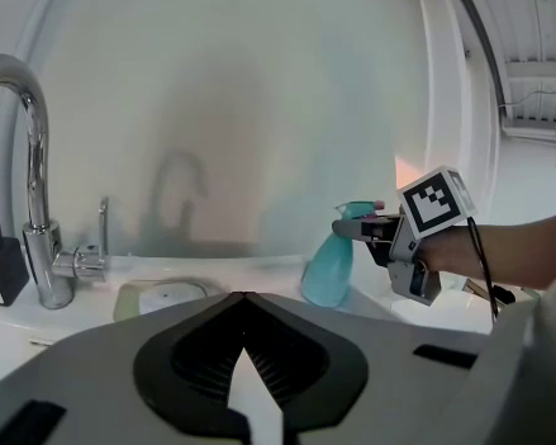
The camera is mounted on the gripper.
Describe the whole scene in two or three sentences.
A shiny metal faucet stands on the left of a white sink area in front of a pale wall. On the right, an arm reaches in with a hand-held device bearing a black-and-white square marker, next to the top of a turquoise spray bottle. The grey and black body of the camera's own gripper fills the bottom of the view.
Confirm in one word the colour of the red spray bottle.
Turquoise
For my depth test, please say which of pixel x=142, y=91 and pixel x=107, y=268 is the farther object.
Pixel x=142, y=91 is further.
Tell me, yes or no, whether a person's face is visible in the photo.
No, no face is visible in the photo.
For my depth test, please say which of the spray bottle @ x=327, y=270 and pixel x=119, y=273 is the farther object.
The spray bottle @ x=327, y=270 is farther.
